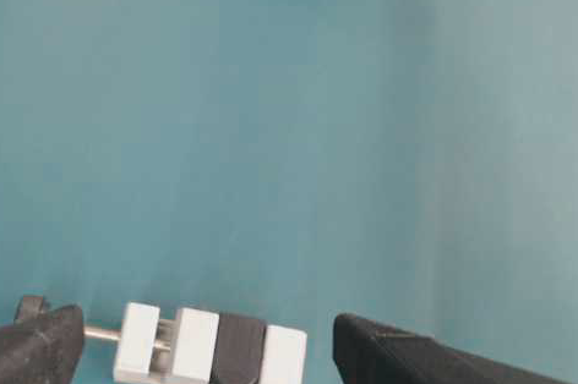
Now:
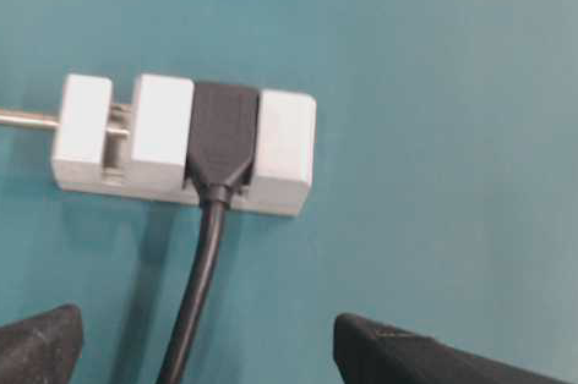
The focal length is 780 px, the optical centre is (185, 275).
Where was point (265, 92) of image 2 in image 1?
[270, 326]
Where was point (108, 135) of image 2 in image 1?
[154, 349]
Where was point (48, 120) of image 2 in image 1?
[113, 335]
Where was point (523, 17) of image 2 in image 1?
[470, 261]
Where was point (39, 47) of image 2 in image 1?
[104, 264]
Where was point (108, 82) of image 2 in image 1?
[156, 310]
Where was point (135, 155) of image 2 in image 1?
[174, 370]
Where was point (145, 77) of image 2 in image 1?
[184, 309]
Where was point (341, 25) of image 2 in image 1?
[331, 259]
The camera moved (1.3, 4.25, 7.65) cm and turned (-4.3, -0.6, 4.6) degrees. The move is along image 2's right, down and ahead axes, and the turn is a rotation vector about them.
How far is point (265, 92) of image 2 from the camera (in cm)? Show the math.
Same point in image 1: (270, 326)
Lens distortion: small
Corrected for the turn = (270, 326) rotated by (4.3, 0.6, -4.6) degrees = (280, 260)
Parallax in y = 260 - 92 = 168 px
Pixels from centre = 260 - 275 = -15 px
Depth = (focal length × move down - pixels from centre × move ahead) / parallax = (780 × 4.25 - (-15) × 7.65) / 168 = (3315 - (-114.75)) / 168 = 3429.75 / 168 = 20.4 cm
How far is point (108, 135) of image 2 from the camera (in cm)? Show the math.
Same point in image 1: (154, 349)
Lens distortion: small
Corrected for the turn = (154, 349) rotated by (4.3, 0.6, -4.6) degrees = (166, 292)
Parallax in y = 292 - 135 = 157 px
Pixels from centre = 292 - 275 = 17 px
Depth = (focal length × move down - pixels from centre × move ahead) / parallax = (780 × 4.25 - 17 × 7.65) / 157 = (3315 - 130.05) / 157 = 3184.95 / 157 = 20.3 cm
